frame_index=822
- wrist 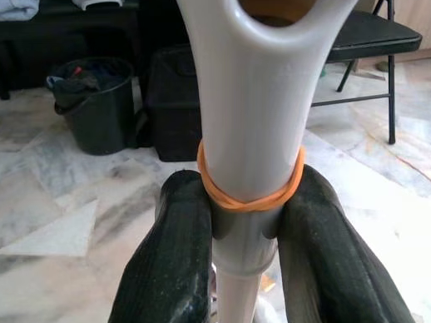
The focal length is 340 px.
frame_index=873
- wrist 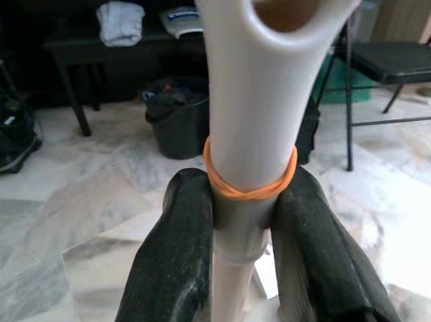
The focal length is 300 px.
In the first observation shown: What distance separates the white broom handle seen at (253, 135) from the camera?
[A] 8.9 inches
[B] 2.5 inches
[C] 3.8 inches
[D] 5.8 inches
B
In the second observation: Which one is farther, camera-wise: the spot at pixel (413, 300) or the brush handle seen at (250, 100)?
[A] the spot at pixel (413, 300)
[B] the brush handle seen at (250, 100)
A
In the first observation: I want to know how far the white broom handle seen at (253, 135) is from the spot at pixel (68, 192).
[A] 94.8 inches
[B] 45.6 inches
B
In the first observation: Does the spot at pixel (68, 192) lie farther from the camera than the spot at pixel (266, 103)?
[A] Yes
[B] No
A
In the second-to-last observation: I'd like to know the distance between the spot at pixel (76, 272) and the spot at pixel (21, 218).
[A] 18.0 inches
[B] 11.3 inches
B
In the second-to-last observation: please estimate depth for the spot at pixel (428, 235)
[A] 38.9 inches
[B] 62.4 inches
A
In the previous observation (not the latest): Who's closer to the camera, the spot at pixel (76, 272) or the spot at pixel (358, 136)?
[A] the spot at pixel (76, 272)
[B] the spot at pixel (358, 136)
A
